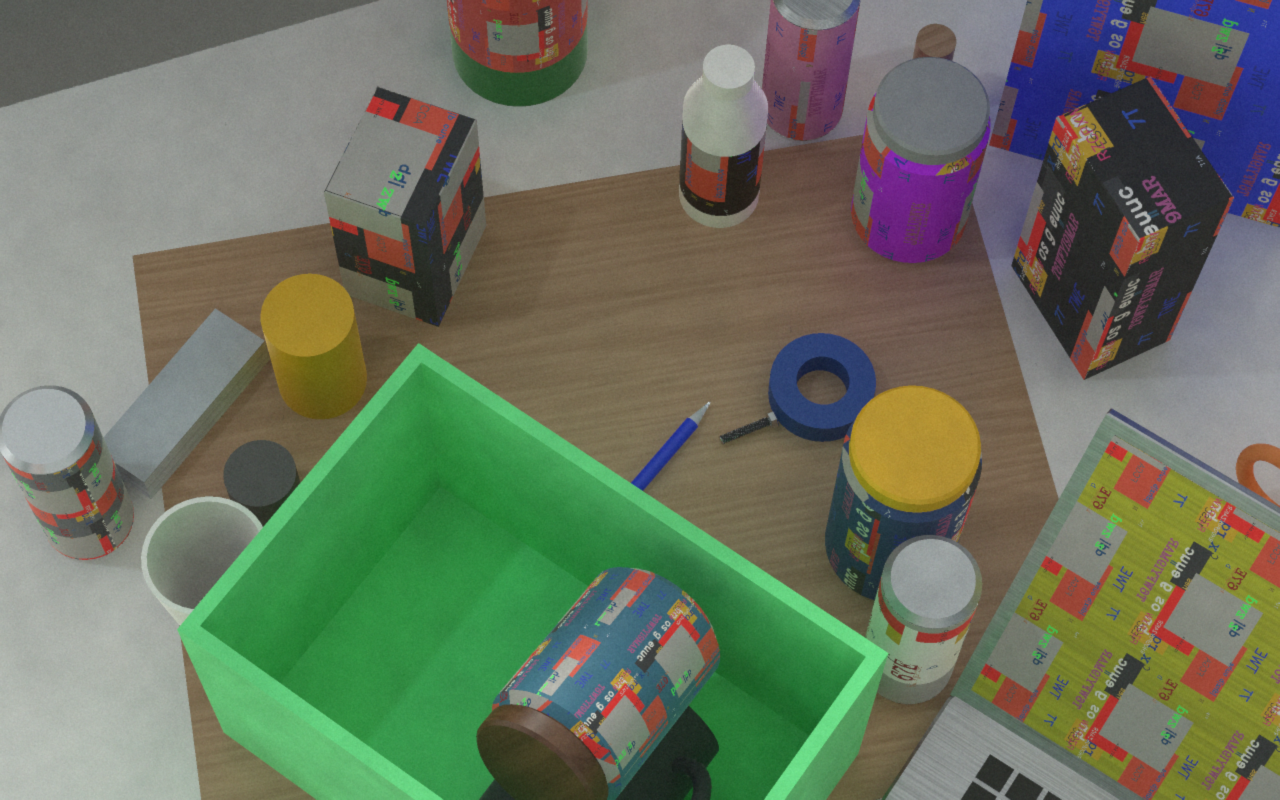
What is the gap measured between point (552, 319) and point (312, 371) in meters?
0.166

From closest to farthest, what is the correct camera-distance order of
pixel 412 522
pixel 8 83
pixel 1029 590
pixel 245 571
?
1. pixel 245 571
2. pixel 1029 590
3. pixel 412 522
4. pixel 8 83

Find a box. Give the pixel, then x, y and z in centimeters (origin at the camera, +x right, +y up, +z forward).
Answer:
[1119,226], at (26.4, 9.6, 137.9)

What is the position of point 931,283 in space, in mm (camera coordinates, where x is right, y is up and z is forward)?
(181, 72, 1549)

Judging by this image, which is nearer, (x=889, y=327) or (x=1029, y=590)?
(x=1029, y=590)

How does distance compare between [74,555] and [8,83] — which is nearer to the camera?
[74,555]

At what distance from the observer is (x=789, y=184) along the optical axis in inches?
62.14

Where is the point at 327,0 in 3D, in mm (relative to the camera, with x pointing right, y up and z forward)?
(-214, 273, 1711)

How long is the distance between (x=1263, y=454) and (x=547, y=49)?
49.8 centimetres

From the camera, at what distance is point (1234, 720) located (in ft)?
4.411

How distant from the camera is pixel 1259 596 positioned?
1310 mm

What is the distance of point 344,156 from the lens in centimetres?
143.7

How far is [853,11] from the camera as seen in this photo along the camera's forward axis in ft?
4.850

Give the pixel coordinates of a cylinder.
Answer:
[260, 477]

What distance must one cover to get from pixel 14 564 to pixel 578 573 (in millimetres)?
331

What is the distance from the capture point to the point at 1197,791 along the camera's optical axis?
1.371 metres

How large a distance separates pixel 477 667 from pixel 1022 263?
0.417m

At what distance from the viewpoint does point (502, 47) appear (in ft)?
5.055

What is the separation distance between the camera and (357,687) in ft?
4.691
